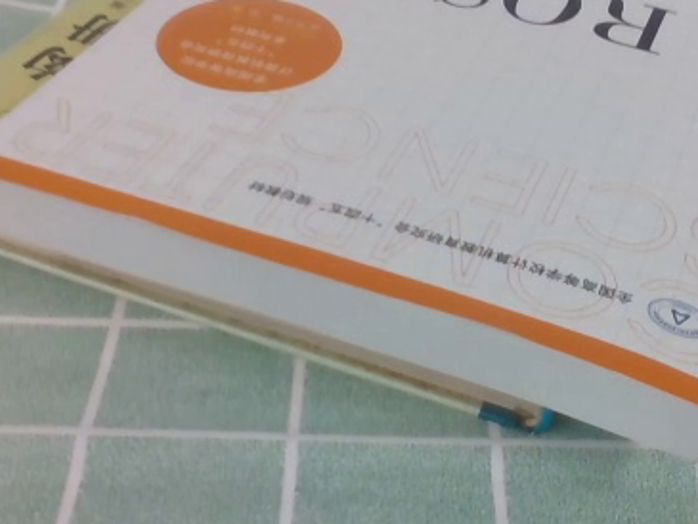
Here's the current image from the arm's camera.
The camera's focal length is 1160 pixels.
<question>What distance is the spot at pixel (358, 121) from the camera at, in meters?</question>
<answer>0.310 meters</answer>
<question>How far are the spot at pixel (501, 404) and the spot at pixel (486, 463) from each other, in meters?</question>
<answer>0.014 meters</answer>
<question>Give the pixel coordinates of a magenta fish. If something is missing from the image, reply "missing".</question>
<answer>missing</answer>
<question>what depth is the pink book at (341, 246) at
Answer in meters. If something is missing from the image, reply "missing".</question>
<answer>missing</answer>
